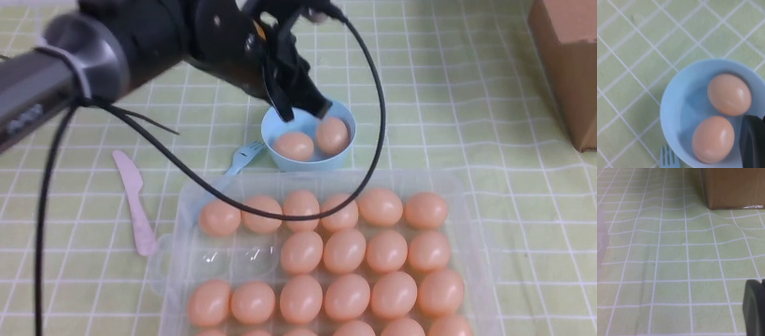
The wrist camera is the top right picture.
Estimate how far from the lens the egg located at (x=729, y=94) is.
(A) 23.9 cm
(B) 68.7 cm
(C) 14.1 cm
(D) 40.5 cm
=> A
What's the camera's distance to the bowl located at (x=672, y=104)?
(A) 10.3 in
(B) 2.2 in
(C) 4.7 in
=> A
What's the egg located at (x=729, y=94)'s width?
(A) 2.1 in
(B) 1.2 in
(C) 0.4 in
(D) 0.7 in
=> A
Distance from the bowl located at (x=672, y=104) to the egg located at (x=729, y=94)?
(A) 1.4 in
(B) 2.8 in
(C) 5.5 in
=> B
